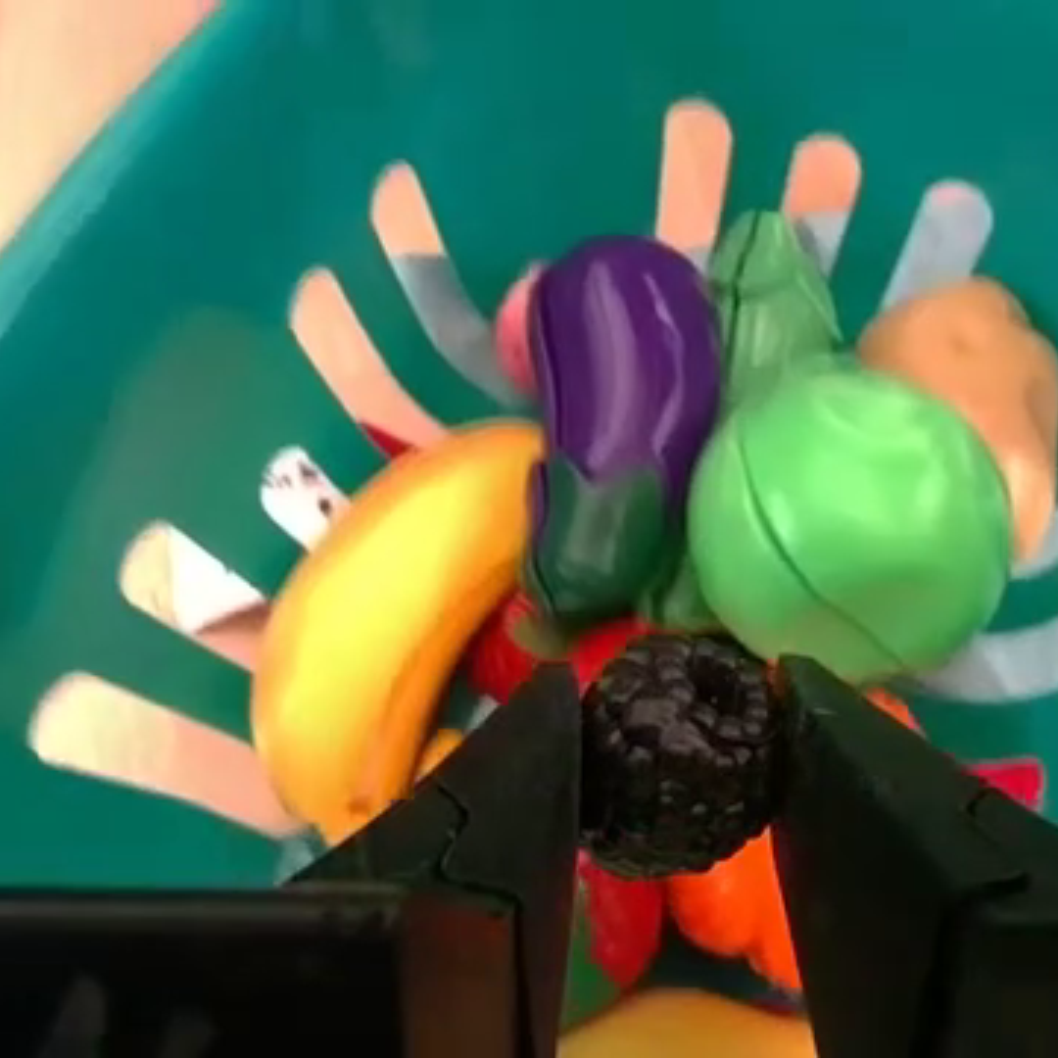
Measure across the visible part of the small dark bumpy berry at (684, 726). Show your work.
Real span ≈ 2.4 cm
Opposite edges: (681, 875), (686, 637)
Apparent span = √((686 - 681)² + (875 - 637)²) = 238 px
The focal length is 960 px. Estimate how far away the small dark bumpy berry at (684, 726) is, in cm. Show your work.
Distance from the camera = focal length × real span / apparent span = 960 × 2.4 / 238 = 9.7 cm
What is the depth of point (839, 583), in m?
0.14
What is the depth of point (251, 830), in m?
0.18
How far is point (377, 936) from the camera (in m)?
0.04
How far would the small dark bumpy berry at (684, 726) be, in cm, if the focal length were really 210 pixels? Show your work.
Distance from the camera = focal length × real span / apparent span = 210 × 2.4 / 238 = 2.1 cm
